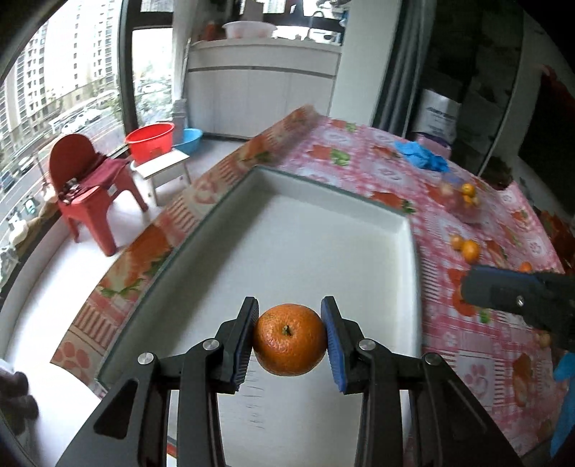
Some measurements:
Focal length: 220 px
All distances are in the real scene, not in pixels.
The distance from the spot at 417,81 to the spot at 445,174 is 0.993 metres.
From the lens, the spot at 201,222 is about 0.194 metres away.
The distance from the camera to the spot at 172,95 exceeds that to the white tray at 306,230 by 0.982 metres.
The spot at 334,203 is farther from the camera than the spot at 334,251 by 0.039 metres.
